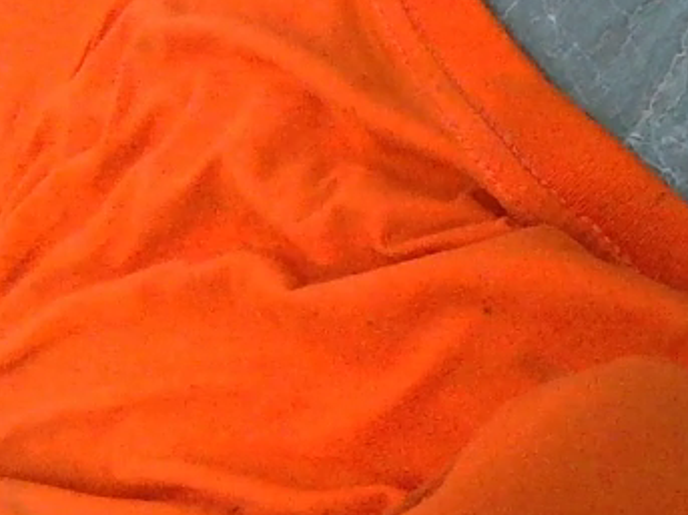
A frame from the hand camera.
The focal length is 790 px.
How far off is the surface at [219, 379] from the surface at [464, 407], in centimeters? 9.4
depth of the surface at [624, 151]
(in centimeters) 18.5
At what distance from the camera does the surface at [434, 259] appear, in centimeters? 19.6
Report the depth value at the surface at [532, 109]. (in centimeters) 19.9
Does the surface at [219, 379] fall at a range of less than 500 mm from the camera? Yes.
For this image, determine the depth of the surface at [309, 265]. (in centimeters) 22.8
